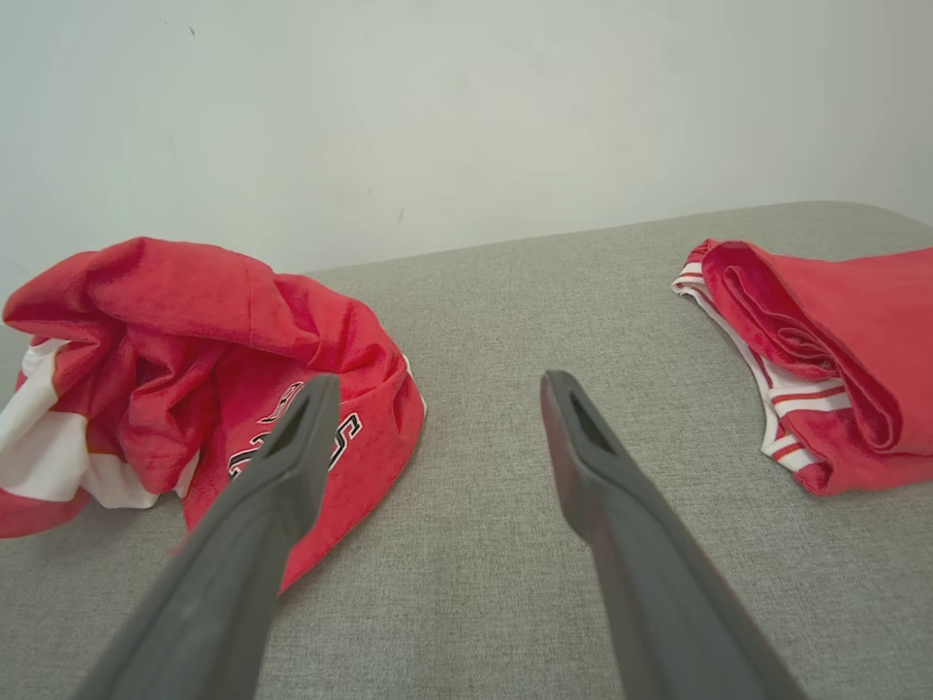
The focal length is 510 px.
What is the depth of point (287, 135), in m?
0.599
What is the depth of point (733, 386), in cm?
25.0
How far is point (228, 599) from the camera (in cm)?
6.4
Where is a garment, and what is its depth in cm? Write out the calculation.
Location: (184, 337)
Edge pixels: (183, 514), (228, 251)
Size in pixels = sqrt((228 - 183)^2 + (514 - 251)^2) = 267 px
Actual size ≈ 13.0 cm
Distance from the camera = focal length * actual size / size in pixels = 510 * 13.0 / 267 = 24.8 cm
